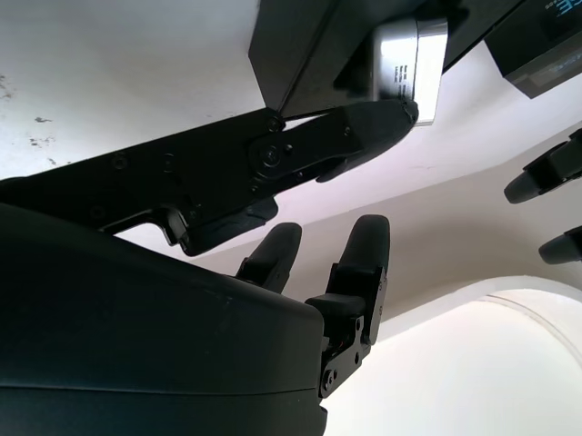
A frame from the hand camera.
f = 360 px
distance from camera to the spot at (391,69)?

126 mm

Which one is farther, camera-wise: the spot at (483,228) or the spot at (423,22)?

the spot at (483,228)

i need the depth for the spot at (466,227)

1065 mm

